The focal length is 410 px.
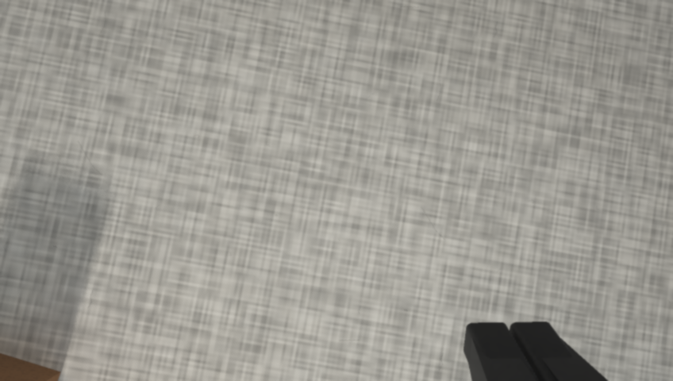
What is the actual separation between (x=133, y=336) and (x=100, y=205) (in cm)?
7.7

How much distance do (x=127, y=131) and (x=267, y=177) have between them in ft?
0.280

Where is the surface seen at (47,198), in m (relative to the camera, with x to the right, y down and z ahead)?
(-0.165, 0.005, 0.235)

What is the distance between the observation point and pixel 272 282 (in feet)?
0.782

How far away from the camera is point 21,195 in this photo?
234mm

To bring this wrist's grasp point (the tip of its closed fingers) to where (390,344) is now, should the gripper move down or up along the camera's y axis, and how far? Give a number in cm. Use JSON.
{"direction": "down", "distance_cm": 5.6}

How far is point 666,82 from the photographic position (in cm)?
25.9

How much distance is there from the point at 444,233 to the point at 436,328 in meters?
0.055

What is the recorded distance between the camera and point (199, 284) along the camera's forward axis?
0.775 ft

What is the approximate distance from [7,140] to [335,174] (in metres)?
0.189

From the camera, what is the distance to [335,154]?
245mm

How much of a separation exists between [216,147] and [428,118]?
0.128m

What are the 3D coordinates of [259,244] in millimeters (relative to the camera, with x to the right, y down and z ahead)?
(-45, 32, 239)

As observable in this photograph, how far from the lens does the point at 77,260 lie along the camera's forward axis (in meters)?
0.234

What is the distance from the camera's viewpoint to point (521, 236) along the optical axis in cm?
24.8

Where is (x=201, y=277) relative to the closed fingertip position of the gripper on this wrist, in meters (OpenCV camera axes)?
(-0.116, 0.017, 0.143)

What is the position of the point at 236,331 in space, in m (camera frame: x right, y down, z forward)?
(-0.057, 0.081, 0.235)

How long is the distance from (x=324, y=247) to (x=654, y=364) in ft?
0.688

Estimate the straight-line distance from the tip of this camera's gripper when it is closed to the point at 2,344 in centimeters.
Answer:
26.7

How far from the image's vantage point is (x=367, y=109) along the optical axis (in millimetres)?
248

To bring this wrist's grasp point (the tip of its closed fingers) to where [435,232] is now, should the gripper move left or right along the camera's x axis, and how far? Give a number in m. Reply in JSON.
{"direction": "right", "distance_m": 0.021}

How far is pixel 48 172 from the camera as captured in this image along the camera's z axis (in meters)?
0.236
